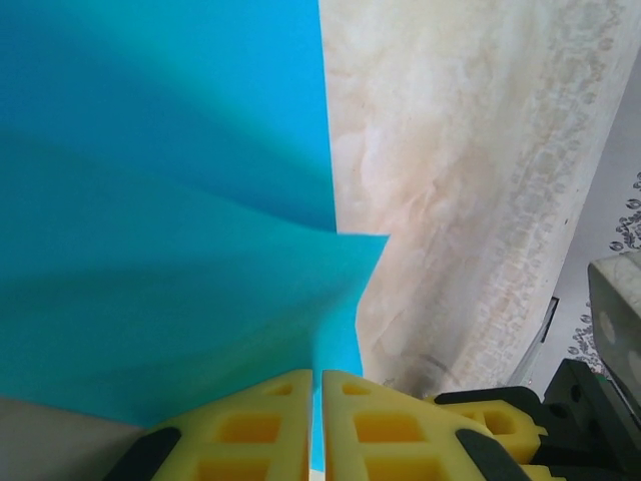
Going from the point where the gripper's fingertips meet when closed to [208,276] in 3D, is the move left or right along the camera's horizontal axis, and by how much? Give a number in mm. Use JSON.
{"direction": "left", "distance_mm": 18}

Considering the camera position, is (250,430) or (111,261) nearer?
(111,261)

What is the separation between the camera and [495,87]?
5.21 inches

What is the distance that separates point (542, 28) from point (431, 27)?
9.0 centimetres

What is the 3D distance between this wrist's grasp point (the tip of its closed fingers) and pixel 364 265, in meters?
0.032

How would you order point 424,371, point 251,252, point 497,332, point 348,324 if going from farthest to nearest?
point 497,332 → point 424,371 → point 348,324 → point 251,252

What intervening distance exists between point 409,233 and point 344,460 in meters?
0.074

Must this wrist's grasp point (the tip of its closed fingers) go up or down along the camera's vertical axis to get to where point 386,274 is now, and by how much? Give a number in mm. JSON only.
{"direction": "up", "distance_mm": 26}

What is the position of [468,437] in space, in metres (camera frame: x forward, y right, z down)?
(0.062, 0.024, 0.031)

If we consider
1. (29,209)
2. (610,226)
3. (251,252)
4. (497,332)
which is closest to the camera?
(29,209)

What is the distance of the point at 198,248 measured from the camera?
6.1 centimetres

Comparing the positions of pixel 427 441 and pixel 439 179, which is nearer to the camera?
pixel 427 441

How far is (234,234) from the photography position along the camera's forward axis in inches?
2.59

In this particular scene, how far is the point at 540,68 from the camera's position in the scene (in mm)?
163

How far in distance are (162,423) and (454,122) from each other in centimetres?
10.7

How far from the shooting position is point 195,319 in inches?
2.56

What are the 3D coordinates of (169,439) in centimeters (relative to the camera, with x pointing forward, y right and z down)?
(6.1, -2.3, 3.1)

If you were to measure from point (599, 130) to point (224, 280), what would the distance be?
420 millimetres

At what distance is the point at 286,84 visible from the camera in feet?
0.207

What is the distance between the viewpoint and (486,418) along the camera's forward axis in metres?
0.136

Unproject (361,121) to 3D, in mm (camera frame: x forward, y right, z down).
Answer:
(82, 10, -25)

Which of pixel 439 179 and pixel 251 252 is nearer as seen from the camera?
pixel 251 252

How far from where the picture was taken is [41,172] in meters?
0.042

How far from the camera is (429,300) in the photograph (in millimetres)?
150

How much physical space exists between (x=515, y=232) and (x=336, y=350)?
0.169 meters

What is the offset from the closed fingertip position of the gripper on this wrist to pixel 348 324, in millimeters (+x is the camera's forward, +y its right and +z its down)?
(11, 8, -13)
